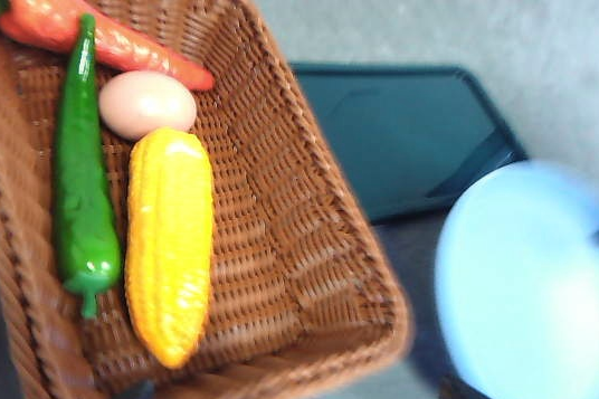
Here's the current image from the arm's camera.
Operator: Answer false or true: in the wrist camera view, the gripper is to the left of the green pepper at (84, 190).
Robot: false
Operator: A horizontal line sweeps down the photo from the top edge. Which of the green pepper at (84, 190) or the yellow corn does it touch first?
Robot: the green pepper
Operator: Moving sideways, through which edge could the yellow corn leave the frame after the shorter trip: right or left?
Robot: left
